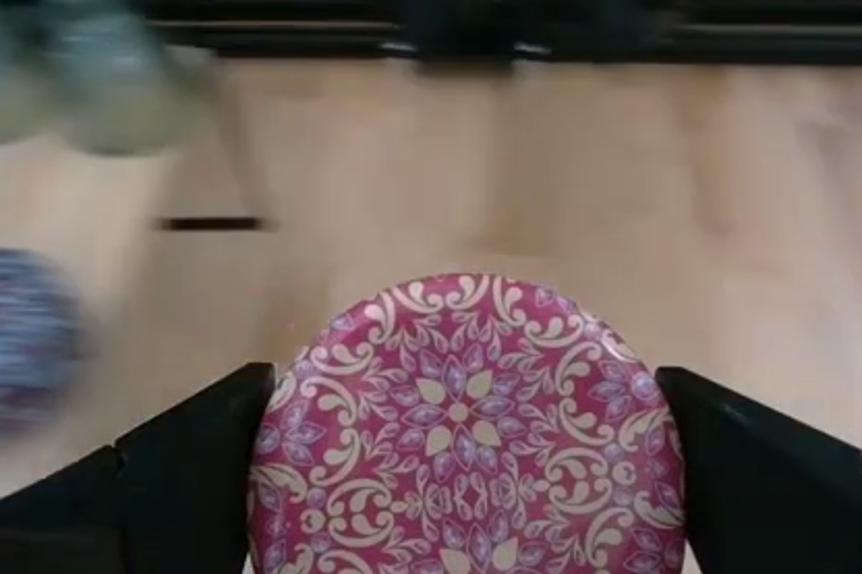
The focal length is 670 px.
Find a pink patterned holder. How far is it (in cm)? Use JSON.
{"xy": [465, 500], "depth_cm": 9.3}
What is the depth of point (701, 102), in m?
0.538
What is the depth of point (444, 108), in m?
0.550
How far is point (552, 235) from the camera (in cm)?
46.7
